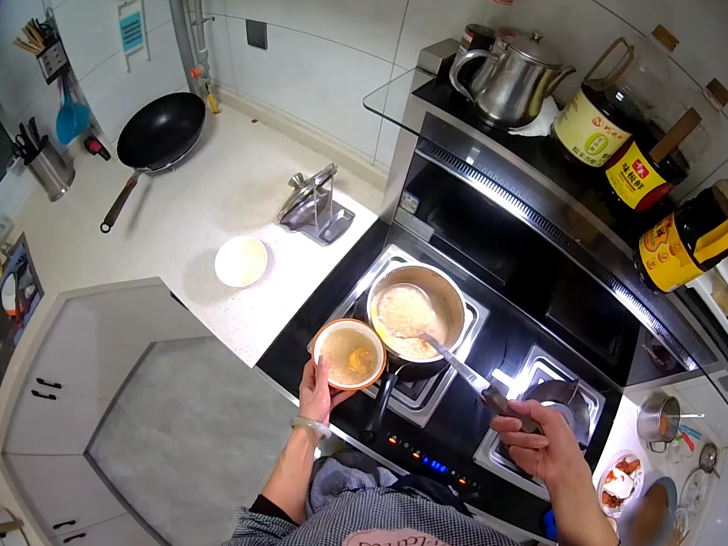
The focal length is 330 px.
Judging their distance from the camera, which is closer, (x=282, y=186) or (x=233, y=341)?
(x=233, y=341)

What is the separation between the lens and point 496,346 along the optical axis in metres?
0.737

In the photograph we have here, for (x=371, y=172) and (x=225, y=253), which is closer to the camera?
(x=225, y=253)

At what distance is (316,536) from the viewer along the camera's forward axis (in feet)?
0.865

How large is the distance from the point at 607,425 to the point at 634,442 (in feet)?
0.469

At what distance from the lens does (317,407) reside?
465 mm

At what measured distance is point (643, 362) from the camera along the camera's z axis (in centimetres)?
72.5

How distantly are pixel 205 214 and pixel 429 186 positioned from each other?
636mm

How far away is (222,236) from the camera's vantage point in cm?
78.7

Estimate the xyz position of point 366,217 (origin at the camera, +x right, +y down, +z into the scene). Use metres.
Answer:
(0.004, -0.144, 0.840)

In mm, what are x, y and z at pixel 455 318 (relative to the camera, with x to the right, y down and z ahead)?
(185, 91, 634)

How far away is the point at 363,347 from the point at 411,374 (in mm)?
195

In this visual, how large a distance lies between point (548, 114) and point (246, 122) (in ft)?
3.054

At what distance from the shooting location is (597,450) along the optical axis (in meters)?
0.618

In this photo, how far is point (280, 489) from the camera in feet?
1.233

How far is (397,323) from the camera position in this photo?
51.9 cm

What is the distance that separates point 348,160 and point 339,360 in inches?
22.83

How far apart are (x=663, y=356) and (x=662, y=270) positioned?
0.719 m

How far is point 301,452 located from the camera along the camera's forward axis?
41.8cm

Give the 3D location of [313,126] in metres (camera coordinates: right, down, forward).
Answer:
(-0.158, -0.435, 0.892)

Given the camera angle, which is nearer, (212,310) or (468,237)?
(212,310)
